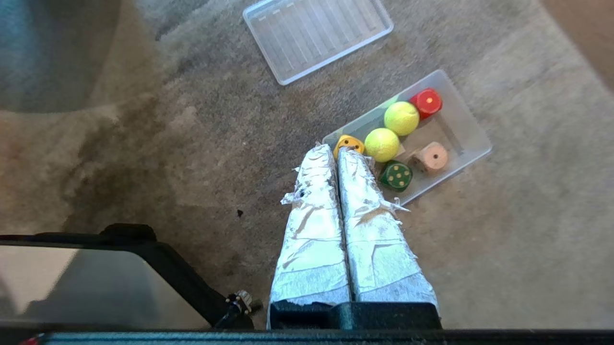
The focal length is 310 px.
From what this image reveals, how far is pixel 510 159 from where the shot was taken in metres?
0.642

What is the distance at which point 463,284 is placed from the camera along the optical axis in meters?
0.624

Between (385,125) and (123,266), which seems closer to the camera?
(123,266)

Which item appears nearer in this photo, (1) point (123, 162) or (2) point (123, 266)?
(2) point (123, 266)

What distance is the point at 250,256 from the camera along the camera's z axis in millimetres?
624

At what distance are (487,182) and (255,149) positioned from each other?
0.487m

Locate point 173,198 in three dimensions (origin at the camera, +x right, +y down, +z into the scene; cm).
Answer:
(-27.7, 4.9, 63.2)

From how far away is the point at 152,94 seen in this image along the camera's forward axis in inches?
25.48

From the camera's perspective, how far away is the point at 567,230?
633 mm

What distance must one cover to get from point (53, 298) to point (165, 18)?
56.4 cm

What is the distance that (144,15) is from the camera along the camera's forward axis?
0.659m

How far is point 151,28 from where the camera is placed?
25.88 inches

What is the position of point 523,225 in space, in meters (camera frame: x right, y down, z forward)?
(0.447, 0.107, 0.633)

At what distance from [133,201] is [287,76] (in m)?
0.411

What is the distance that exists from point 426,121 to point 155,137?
0.566 metres

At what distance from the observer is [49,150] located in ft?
2.096

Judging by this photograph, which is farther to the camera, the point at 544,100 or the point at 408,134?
the point at 544,100
